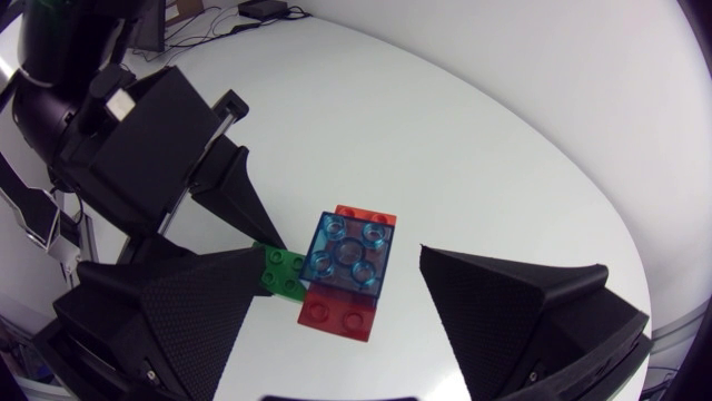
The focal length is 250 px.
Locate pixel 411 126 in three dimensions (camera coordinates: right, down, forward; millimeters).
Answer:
(118, -112, 447)

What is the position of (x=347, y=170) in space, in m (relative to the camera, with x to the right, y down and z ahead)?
(0.002, -0.025, 0.383)

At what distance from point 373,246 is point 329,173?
292mm

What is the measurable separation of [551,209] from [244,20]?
1.168 meters

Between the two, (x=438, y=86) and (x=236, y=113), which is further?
(x=438, y=86)

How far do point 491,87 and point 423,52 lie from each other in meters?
0.214

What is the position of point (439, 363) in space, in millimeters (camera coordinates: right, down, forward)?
(110, 207, 230)

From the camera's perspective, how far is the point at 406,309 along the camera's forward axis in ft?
0.888

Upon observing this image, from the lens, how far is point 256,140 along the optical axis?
0.415 m

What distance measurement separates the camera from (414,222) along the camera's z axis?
33.7 cm

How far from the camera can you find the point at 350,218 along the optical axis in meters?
0.100

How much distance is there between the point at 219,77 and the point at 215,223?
0.422 metres

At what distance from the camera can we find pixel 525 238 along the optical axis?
321 millimetres

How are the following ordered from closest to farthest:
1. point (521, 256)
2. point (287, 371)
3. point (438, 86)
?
point (287, 371)
point (521, 256)
point (438, 86)

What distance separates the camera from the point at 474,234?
32.7 centimetres

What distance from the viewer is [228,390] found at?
0.657 feet

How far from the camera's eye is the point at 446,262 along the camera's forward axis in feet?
0.290

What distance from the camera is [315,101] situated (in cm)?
47.7

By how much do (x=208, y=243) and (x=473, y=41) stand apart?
0.689 m

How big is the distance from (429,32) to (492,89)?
0.730 ft

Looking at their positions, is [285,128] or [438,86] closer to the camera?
[285,128]

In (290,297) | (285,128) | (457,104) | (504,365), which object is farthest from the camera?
(457,104)

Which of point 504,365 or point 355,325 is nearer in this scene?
point 504,365
